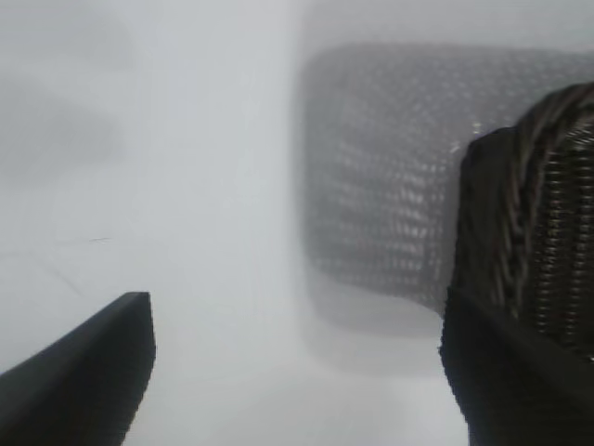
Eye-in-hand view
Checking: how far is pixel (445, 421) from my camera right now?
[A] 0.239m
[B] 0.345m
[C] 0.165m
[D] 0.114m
B
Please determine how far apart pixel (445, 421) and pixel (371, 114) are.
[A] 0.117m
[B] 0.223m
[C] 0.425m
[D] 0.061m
B
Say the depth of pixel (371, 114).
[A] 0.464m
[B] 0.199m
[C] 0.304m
C
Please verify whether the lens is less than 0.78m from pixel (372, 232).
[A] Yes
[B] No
A
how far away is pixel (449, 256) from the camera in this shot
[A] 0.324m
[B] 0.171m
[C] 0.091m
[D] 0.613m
A
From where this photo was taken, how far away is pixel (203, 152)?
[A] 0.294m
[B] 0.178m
A
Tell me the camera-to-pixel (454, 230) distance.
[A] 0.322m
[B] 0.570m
A
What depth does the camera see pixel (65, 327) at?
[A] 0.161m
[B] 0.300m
B
